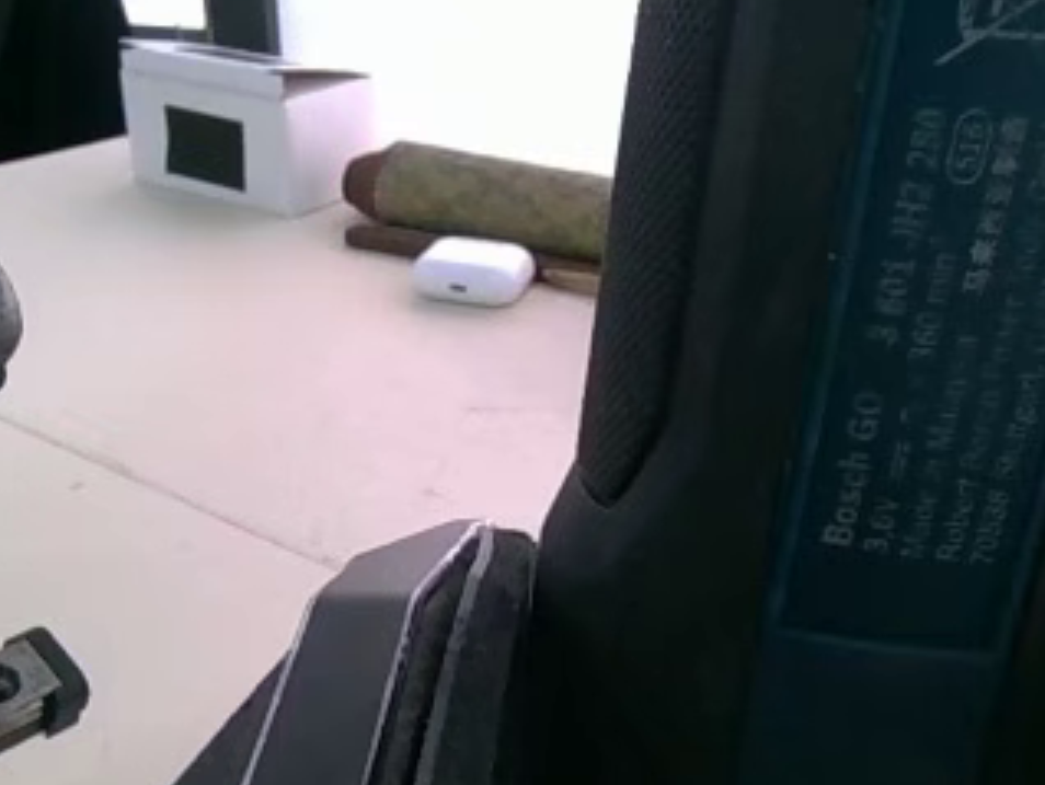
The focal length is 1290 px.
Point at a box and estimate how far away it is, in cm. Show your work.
Position in the image: (231, 126)
Edges: (229, 197), (255, 58)
Size in the image = √((255 − 229)² + (197 − 58)²) = 141 px
Physical size ≈ 7.2 cm
Depth = focal length × physical size ÷ size in the image = 1290 × 7.2 ÷ 141 = 65.9 cm
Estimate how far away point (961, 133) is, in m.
0.063
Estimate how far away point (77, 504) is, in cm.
39.0
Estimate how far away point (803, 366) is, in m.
0.066
